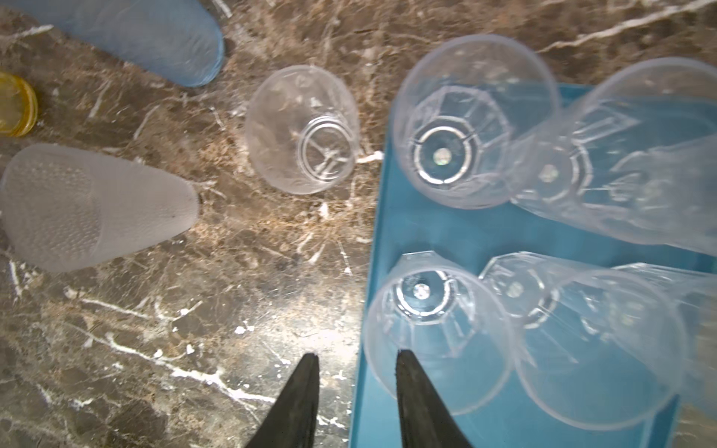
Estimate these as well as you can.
The camera depth at the spot at (x=336, y=388) is 25.7 centimeters.
Relative to the camera, the spot at (x=241, y=90) sits at a depth of 24.0 centimeters.
From the camera's viewpoint, the farther of the spot at (x=575, y=182) and the spot at (x=110, y=110) is the spot at (x=110, y=110).
Relative to the camera, the spot at (x=527, y=206) sits at a depth of 20.8 centimeters.
The spot at (x=247, y=30) is at a depth of 23.4 centimeters.
From where the picture was taken, the spot at (x=308, y=201) is about 24.2 centimeters away.
The vector from the spot at (x=336, y=388) to the spot at (x=308, y=201) has a length of 17.9 centimeters.
